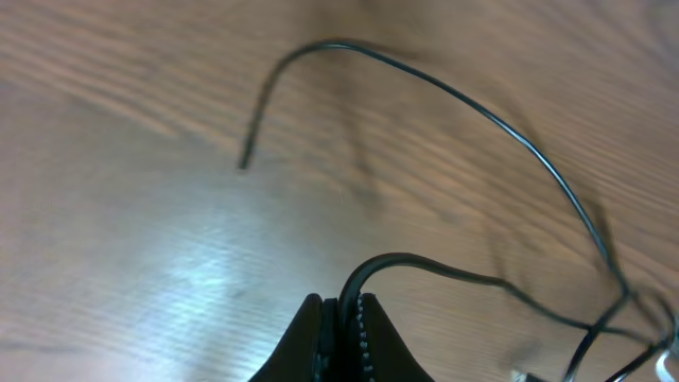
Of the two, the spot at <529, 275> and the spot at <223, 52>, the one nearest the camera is the spot at <223, 52>.
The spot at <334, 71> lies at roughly 27.6 cm from the camera.
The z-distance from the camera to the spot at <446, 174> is 30.3 cm.
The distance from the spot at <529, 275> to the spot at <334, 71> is 26.4 cm.
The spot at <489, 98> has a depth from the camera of 30.1 cm.
